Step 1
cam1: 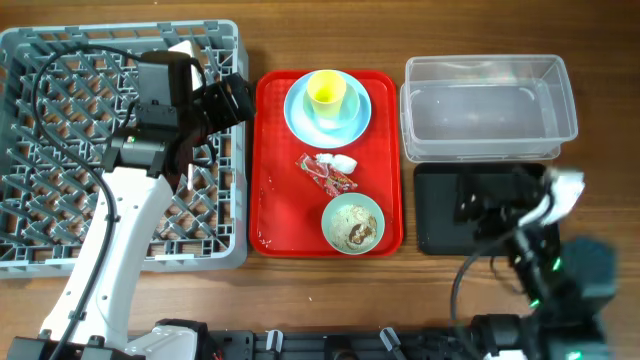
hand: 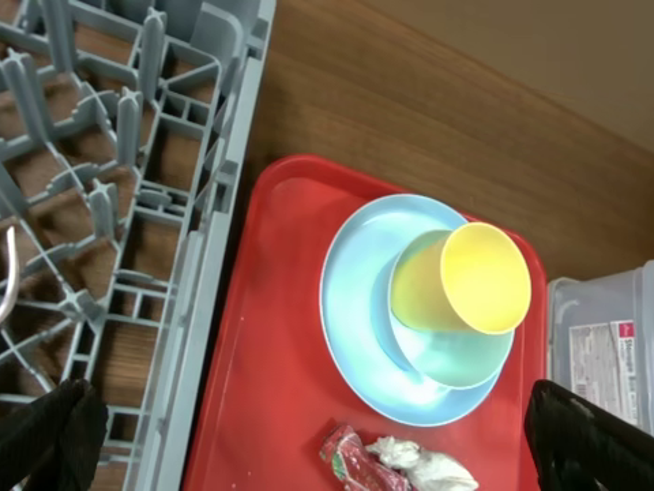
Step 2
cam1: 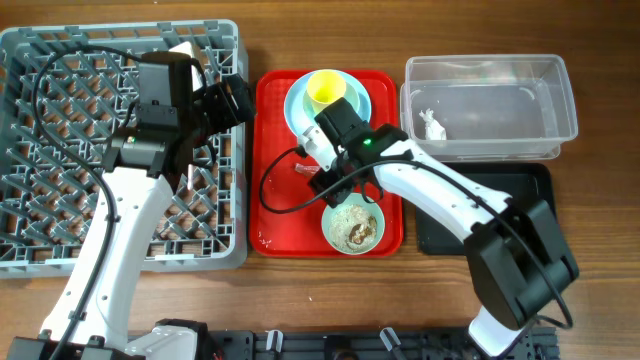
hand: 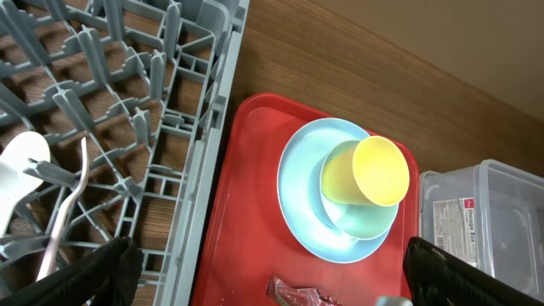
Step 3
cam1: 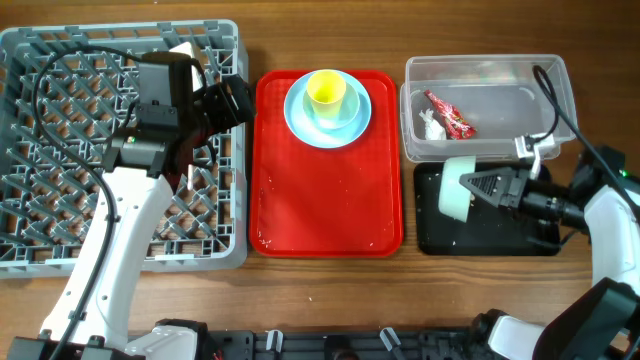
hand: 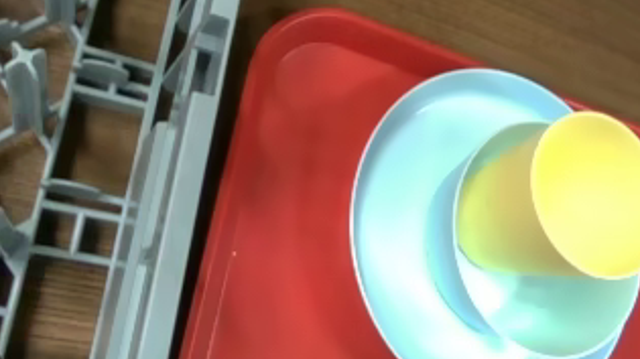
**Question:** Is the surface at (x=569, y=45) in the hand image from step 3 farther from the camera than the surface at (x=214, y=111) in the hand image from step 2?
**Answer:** Yes.

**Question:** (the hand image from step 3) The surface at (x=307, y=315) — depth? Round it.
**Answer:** ~33 centimetres.

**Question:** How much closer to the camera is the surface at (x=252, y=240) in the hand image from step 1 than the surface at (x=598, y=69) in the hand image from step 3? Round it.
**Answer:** 11 centimetres.

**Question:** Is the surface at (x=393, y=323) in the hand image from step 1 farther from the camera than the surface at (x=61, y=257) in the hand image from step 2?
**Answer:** Yes.

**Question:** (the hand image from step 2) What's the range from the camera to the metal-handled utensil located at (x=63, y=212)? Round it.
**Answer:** ~22 centimetres.

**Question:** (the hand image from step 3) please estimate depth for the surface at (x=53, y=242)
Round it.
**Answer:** ~29 centimetres.

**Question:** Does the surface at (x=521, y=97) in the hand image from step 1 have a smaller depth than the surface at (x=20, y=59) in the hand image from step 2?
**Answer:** No.

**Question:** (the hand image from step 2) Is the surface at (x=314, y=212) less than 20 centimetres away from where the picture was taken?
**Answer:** No.

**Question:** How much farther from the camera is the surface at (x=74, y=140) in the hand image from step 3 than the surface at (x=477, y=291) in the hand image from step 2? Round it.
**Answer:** 24 centimetres.

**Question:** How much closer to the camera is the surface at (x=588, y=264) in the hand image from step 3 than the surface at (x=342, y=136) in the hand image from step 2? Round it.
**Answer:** 11 centimetres.

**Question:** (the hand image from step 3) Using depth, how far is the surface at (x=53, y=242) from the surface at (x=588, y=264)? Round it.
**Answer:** ~23 centimetres.

